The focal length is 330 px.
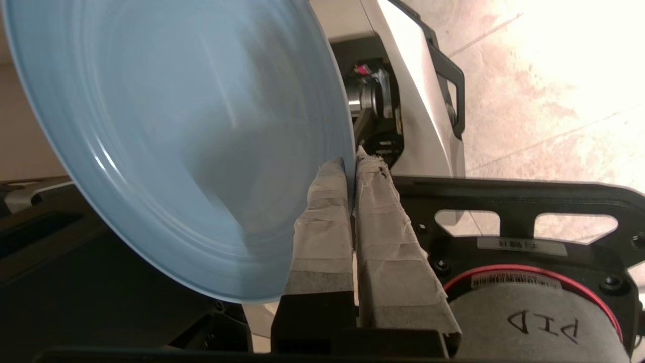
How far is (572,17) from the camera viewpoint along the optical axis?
755 mm

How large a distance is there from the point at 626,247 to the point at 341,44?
2.277ft

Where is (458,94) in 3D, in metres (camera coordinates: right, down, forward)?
(0.299, -0.199, 0.727)

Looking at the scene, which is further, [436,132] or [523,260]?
[436,132]

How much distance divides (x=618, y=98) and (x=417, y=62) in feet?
1.753

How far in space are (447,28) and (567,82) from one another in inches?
13.05

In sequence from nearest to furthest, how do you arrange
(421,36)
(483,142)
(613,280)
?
(613,280)
(421,36)
(483,142)

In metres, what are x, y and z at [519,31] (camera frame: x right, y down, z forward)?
(0.487, -0.380, 0.807)

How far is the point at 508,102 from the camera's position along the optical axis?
889 mm

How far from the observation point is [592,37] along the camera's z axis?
0.759 m

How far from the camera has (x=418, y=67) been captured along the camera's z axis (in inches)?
27.75

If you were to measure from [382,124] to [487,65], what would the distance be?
0.322m

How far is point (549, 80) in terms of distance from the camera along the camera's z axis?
2.727ft

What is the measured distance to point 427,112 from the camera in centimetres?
72.6

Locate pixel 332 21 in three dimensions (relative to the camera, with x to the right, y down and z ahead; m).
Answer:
(0.015, -0.363, 0.727)

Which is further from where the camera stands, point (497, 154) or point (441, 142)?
point (497, 154)

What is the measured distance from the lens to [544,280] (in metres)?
0.155

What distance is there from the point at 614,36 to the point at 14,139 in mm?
2356

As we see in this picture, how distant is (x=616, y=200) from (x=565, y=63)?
2.776ft

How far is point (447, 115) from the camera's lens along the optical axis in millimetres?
738

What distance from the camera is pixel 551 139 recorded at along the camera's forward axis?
892 mm

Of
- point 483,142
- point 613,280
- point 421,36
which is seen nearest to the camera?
point 613,280

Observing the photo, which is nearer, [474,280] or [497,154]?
[474,280]
